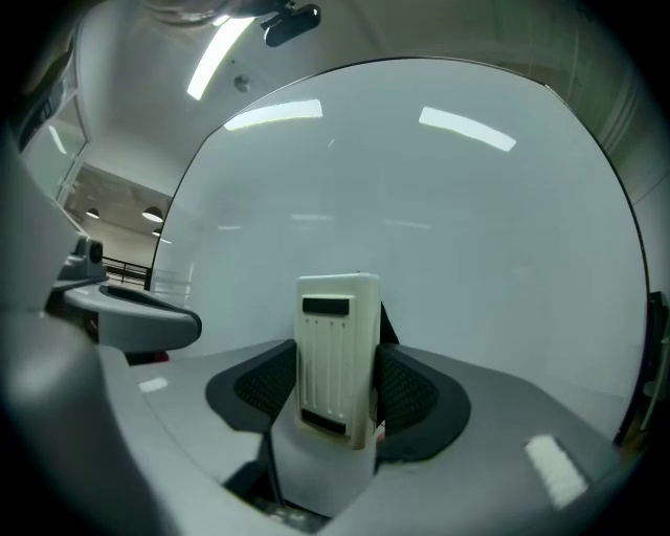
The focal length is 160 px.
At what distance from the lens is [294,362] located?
0.299 feet

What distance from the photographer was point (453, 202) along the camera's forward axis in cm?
13.4

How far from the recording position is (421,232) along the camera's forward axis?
0.457 feet

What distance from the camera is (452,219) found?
13.2cm

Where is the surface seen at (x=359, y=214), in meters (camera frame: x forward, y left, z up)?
(0.162, -0.024, 0.054)

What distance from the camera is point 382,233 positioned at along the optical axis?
151 millimetres

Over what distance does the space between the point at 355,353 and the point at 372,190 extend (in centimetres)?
15.9

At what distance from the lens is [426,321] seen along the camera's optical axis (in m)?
0.123

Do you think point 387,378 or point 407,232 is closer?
point 387,378

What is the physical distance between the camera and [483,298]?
11.0cm

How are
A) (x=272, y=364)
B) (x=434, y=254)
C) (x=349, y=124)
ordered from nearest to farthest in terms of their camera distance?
(x=272, y=364) < (x=434, y=254) < (x=349, y=124)

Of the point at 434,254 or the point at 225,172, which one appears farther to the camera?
the point at 225,172

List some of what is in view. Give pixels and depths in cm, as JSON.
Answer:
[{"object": "eraser", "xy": [337, 355], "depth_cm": 8.3}]

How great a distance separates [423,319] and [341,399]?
0.093 metres

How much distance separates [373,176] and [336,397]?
206mm

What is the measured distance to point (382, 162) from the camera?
16.8 cm

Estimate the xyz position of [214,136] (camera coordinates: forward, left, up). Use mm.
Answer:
(386, 437, 459)

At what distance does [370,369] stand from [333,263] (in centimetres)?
10.1
